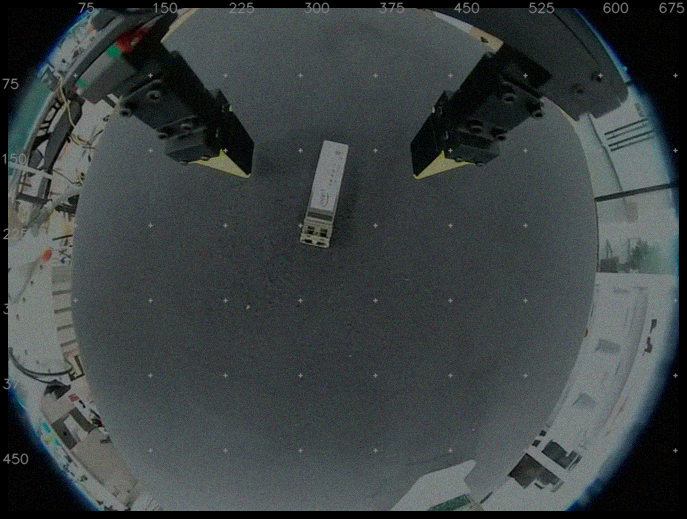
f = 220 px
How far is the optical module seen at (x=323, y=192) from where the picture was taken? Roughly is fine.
11 cm
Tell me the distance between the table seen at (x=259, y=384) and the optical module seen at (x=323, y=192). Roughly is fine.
11 cm
